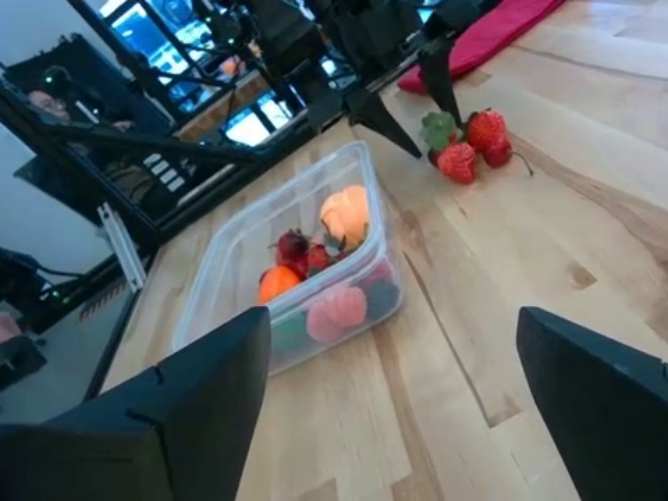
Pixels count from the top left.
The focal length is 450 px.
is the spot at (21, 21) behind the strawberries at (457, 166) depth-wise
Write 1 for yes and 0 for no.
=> 1
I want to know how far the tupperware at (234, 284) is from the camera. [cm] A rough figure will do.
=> 43 cm
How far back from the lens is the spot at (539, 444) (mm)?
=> 194 mm
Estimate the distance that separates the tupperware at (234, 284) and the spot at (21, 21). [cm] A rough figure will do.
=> 394 cm
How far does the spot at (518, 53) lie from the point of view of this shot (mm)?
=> 487 mm
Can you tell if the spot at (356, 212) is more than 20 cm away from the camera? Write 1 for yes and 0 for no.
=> 1
